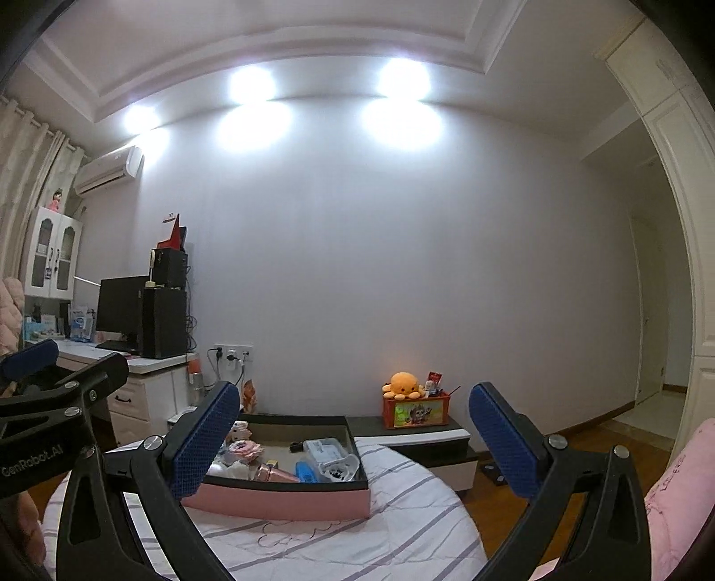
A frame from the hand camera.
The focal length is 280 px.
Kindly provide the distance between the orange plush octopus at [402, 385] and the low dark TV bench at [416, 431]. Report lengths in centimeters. ~24.5 centimeters
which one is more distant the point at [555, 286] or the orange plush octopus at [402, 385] the point at [555, 286]
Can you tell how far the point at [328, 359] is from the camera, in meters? ~1.502 meters
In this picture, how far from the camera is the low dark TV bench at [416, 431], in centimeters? ~122.8 centimeters
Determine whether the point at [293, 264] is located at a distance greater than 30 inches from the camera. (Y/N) Y
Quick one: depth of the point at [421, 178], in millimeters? ~1585 millimeters
